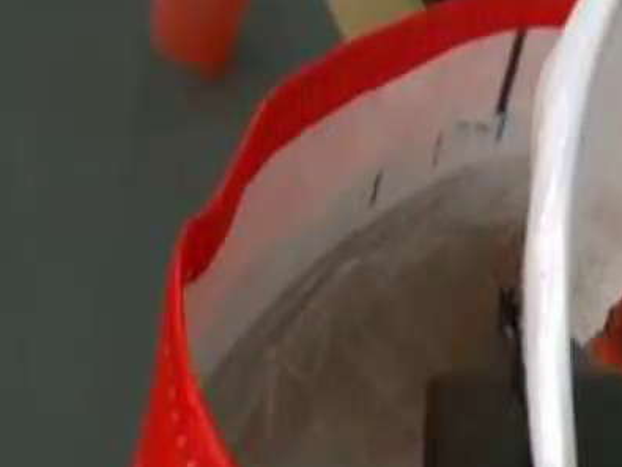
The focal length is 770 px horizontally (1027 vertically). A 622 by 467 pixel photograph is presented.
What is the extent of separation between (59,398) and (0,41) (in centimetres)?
20.3

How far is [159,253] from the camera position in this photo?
18.05 inches

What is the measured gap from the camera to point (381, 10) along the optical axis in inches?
27.48

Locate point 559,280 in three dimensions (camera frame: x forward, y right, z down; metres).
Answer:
(0.105, 0.035, 0.005)

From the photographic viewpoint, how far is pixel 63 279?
1.411 feet

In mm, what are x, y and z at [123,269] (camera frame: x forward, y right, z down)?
(446, -100, 16)

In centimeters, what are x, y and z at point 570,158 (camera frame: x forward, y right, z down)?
(11.1, 3.9, -0.9)

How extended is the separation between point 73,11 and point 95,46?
0.091 feet

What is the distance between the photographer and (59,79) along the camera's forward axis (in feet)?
1.688

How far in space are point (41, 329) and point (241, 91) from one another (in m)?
0.210

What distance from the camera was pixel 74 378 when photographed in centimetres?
39.9

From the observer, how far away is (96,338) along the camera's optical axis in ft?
1.363

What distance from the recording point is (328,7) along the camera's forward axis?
0.664 metres

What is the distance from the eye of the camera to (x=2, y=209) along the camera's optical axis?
0.445 meters

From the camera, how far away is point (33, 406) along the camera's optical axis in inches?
15.10
